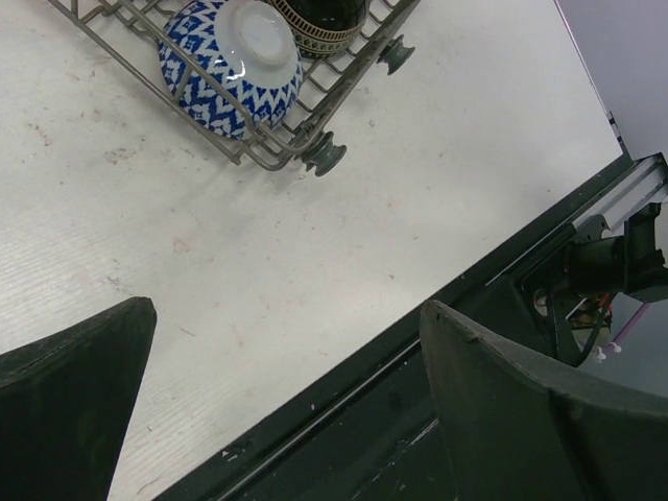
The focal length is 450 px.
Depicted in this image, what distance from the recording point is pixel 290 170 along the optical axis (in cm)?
39.2

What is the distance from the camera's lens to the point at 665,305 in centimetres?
66.3

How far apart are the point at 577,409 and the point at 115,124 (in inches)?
13.48

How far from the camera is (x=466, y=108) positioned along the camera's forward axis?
1.713ft

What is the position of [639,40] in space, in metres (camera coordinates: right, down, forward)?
(0.429, -0.297, 0.667)

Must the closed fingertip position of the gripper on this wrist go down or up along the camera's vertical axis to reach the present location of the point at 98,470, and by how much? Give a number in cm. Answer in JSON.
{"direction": "down", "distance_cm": 3.5}

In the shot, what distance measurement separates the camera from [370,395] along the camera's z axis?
1.300ft

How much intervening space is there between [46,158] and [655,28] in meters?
0.768

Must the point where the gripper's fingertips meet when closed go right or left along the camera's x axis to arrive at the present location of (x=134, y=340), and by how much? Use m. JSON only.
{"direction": "left", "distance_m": 0.042}

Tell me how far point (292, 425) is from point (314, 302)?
10.0 centimetres

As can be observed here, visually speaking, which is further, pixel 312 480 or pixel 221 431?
pixel 312 480

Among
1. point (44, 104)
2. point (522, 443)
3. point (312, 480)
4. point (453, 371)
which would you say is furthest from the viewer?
point (312, 480)

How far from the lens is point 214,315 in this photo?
33.7cm

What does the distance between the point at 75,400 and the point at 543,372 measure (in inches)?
3.83

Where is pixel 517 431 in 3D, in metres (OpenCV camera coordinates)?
(0.033, 0.033, 0.084)

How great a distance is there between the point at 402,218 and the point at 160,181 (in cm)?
22.8

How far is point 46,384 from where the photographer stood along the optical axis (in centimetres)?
8.4

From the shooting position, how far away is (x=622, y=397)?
0.244 ft

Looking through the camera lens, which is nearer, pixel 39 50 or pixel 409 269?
pixel 39 50

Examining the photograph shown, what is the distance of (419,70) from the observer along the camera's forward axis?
0.494 metres

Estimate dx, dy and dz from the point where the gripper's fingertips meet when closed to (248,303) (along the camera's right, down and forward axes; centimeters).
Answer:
(-5.1, 2.3, 20.4)

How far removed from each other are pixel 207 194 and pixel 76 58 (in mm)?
134

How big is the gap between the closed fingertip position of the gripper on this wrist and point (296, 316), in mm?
227

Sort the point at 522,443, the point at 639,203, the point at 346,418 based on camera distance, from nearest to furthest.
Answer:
the point at 522,443 → the point at 346,418 → the point at 639,203

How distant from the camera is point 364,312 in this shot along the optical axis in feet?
1.333

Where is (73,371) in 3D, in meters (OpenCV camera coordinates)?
(-0.057, 0.026, 0.094)

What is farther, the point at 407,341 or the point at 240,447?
the point at 407,341
